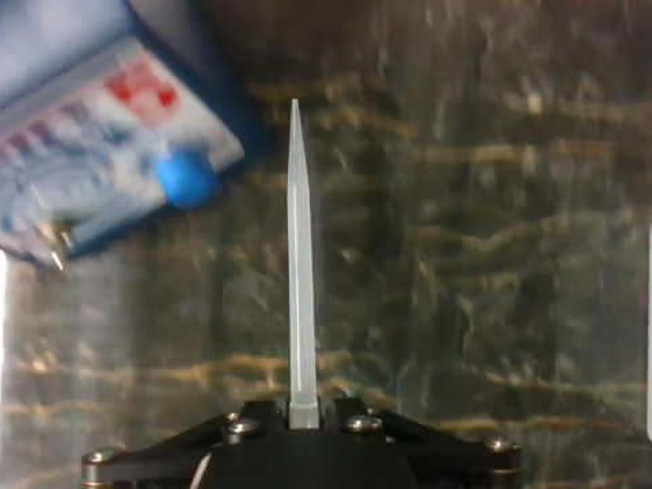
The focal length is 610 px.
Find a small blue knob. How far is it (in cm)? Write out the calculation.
Pixel: (188, 175)
Edges: (174, 151), (200, 203)
Size in pixels = √((200 − 174)² + (203 − 151)²) = 58 px
Physical size ≈ 2.3 cm
Depth = focal length × physical size ÷ size in pixels = 610 × 2.3 ÷ 58 = 24.2 cm
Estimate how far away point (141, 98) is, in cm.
20.6
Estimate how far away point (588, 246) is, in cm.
32.0
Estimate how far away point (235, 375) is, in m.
0.335
